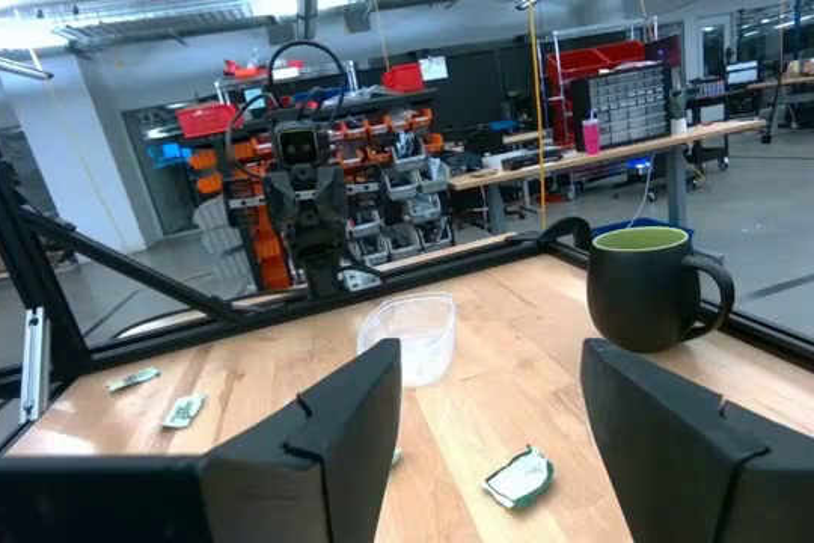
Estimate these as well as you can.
| the dark green mug at pixel (645, 266) forward distance from tips along the tool axis (inches) | 12.0 |
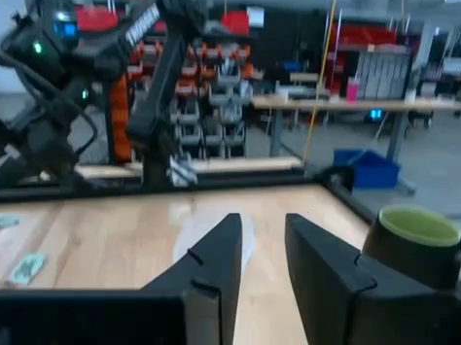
| the dark green mug at pixel (414, 239) forward distance from tips along the tool axis (inches) | 7.5 |
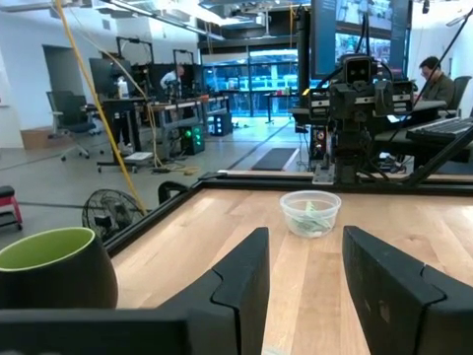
| the dark green mug at pixel (51, 272) forward distance from tips along the tool axis (inches) | 5.5 |
